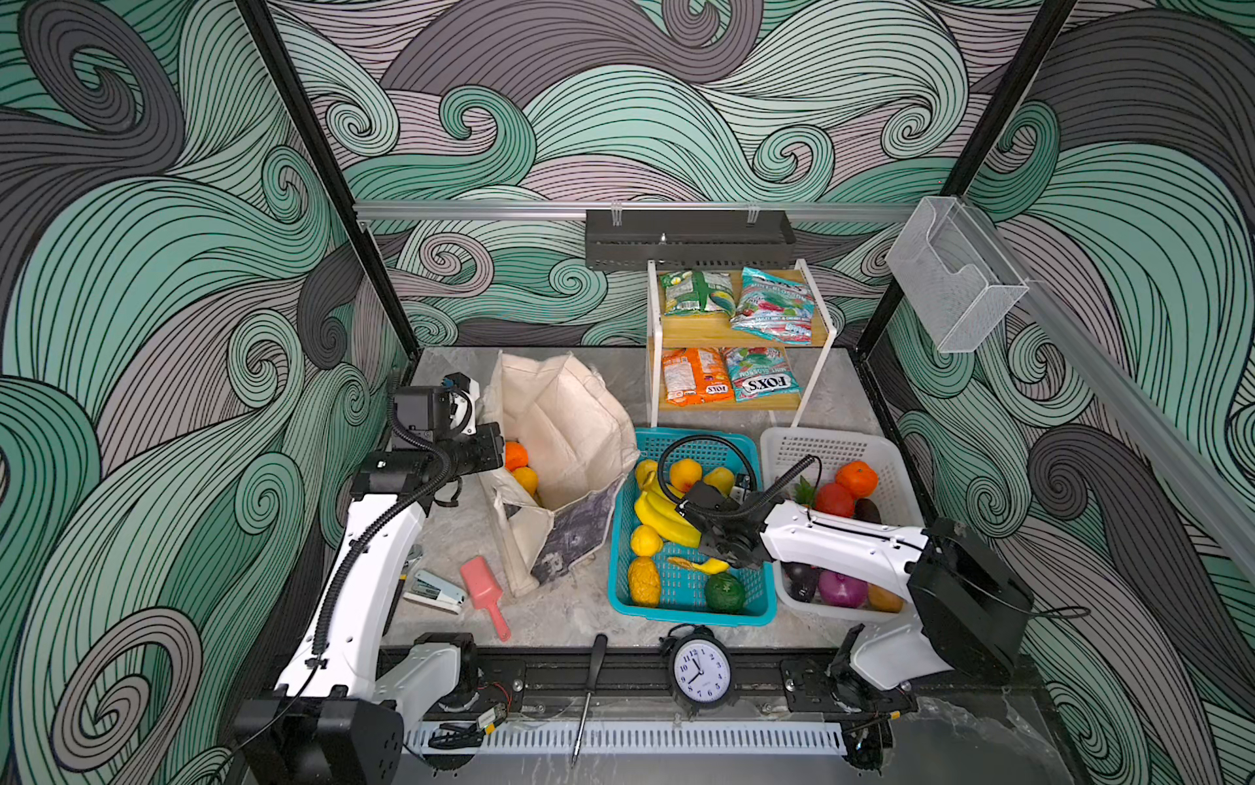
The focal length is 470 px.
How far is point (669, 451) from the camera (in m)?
0.81
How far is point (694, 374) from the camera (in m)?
0.93
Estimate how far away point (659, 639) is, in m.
0.80
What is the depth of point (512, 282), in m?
1.13
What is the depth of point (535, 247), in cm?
106.4
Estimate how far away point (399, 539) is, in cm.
47.6
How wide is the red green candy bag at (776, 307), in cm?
11.7
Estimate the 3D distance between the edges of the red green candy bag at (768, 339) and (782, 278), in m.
0.13
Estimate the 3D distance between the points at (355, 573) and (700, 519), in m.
0.45
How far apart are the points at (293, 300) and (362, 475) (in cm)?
50.0
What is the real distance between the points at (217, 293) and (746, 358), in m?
0.87
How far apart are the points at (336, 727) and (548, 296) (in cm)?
93.7
